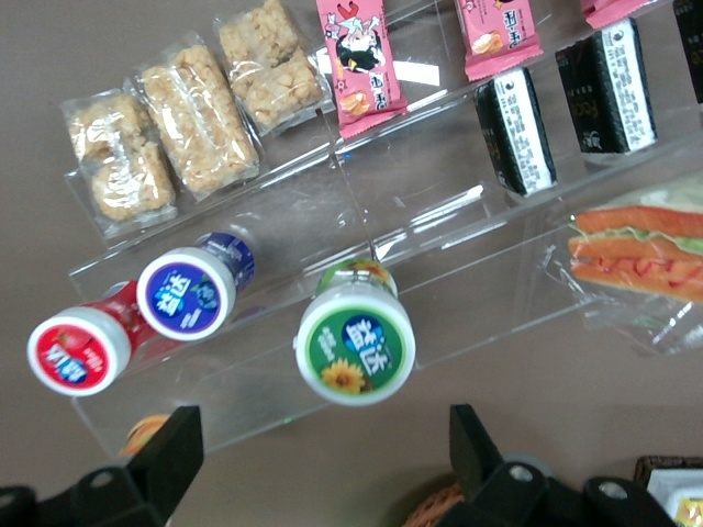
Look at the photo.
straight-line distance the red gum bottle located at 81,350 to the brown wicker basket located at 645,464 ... 55.7 cm.
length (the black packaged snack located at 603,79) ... 7.1 cm.
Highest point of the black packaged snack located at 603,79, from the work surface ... 14.4 cm.
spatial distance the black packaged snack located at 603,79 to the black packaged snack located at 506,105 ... 5.9 cm.
